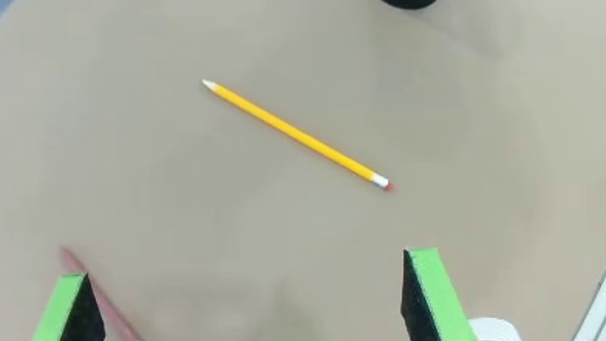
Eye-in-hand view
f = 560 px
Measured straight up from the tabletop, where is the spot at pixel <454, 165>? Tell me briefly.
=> Relative to the tabletop, the height of the spot at pixel <454, 165> is 0 millimeters.
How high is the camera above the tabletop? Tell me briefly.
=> The lens's height over the tabletop is 453 millimeters.
